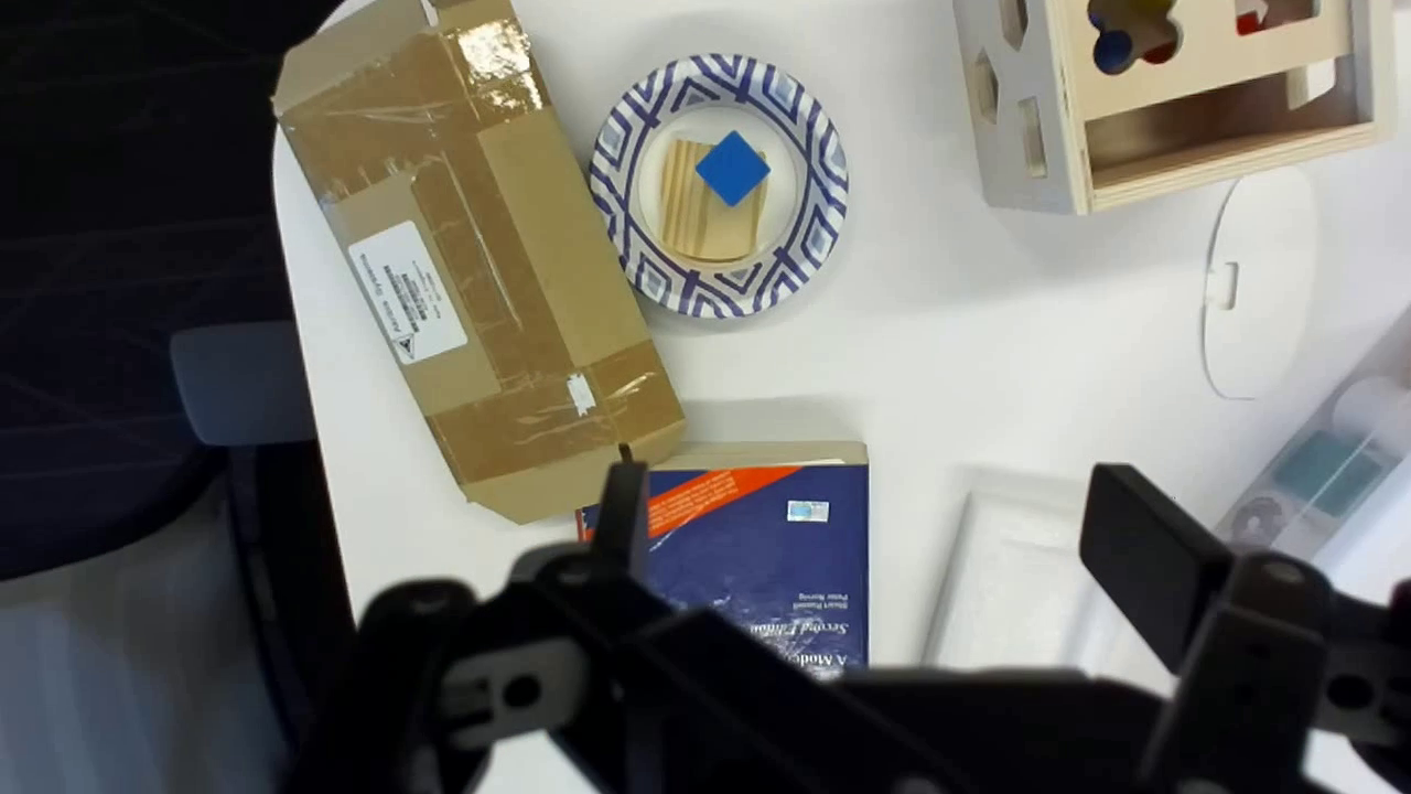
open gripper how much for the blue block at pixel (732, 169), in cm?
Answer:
3.5 cm
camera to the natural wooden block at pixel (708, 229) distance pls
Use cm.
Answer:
50.5 cm
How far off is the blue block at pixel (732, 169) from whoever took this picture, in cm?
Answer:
49.1 cm
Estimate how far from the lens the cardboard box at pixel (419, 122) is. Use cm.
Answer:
43.6 cm
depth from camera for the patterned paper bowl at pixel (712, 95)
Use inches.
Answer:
18.9 in
